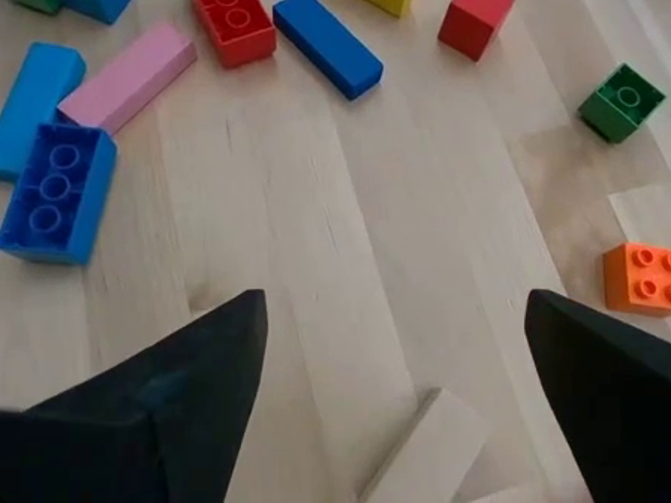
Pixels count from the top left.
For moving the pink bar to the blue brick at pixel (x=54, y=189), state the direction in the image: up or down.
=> down
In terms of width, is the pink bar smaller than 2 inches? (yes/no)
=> yes
